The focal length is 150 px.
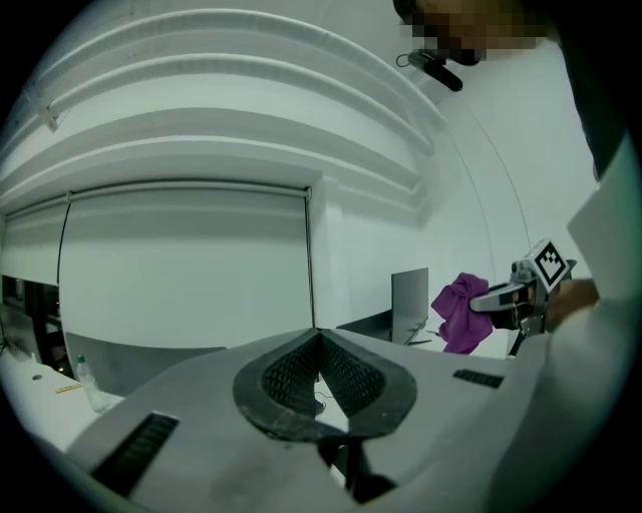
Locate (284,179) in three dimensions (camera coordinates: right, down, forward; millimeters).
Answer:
(-205, -442, 821)

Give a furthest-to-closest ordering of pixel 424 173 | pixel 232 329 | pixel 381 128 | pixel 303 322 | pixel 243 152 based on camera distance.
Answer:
pixel 424 173 → pixel 381 128 → pixel 303 322 → pixel 232 329 → pixel 243 152

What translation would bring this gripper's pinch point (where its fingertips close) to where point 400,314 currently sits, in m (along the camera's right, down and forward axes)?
(0.332, 0.195, 0.454)

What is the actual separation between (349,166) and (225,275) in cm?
98.3

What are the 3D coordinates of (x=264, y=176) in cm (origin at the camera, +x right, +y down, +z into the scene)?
(-30.8, -44.0, 76.4)

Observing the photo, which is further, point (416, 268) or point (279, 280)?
point (416, 268)

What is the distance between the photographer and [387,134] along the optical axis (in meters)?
1.04

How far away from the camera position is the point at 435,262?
3.732 feet

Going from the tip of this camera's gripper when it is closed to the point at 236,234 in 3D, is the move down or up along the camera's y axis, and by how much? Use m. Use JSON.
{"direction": "up", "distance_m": 0.160}

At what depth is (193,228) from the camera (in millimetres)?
639

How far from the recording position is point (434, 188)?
112.0 cm

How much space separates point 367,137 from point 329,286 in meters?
1.03

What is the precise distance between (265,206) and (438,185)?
146.3cm

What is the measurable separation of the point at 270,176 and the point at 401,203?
102.0 cm

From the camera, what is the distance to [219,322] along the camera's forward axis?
634 millimetres

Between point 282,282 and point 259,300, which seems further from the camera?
point 282,282

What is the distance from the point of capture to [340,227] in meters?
0.77

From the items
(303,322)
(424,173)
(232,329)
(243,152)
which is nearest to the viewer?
(243,152)

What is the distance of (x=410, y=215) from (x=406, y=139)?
24.51 inches

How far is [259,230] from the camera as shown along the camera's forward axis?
0.79 m

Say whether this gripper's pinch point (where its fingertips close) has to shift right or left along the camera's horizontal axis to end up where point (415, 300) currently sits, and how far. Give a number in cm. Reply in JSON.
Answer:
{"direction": "right", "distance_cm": 50.3}

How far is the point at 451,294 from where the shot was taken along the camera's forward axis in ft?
0.80

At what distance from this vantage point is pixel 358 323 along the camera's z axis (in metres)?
0.66

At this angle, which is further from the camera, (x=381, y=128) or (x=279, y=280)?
(x=381, y=128)

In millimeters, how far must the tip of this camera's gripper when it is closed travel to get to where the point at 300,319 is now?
785

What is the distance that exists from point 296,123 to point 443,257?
1456 mm

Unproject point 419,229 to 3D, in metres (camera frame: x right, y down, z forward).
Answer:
(0.902, -0.226, 1.203)
